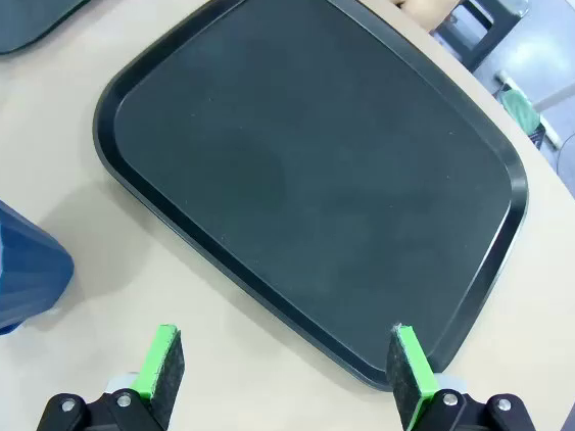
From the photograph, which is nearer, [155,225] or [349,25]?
[155,225]

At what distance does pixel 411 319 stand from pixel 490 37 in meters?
1.499

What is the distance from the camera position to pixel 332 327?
261 mm

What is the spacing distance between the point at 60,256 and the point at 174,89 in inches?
5.94

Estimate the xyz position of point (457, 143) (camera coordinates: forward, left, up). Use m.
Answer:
(0.316, -0.158, 0.068)

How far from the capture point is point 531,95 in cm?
157.7

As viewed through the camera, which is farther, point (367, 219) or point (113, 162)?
point (367, 219)

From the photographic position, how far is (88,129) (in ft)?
0.828

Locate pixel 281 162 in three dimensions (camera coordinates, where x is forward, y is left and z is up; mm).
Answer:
(276, 5, 40)

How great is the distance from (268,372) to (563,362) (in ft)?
1.115

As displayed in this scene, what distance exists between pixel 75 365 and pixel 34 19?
306 mm

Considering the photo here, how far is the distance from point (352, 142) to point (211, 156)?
112 millimetres

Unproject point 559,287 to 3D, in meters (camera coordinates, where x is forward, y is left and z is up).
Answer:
(0.325, -0.302, -0.078)

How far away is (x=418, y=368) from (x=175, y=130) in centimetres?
23.2

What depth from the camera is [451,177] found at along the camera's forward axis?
12.12 inches

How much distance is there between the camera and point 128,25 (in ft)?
0.896

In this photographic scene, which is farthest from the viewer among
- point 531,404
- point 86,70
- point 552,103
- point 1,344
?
point 552,103

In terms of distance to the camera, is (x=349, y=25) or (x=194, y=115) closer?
(x=194, y=115)

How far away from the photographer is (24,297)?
6.10 inches

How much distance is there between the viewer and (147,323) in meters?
0.239

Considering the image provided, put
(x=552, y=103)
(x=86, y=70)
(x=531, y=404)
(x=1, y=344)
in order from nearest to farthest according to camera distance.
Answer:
(x=1, y=344)
(x=86, y=70)
(x=531, y=404)
(x=552, y=103)

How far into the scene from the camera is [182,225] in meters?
0.247

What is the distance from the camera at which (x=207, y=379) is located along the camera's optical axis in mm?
240
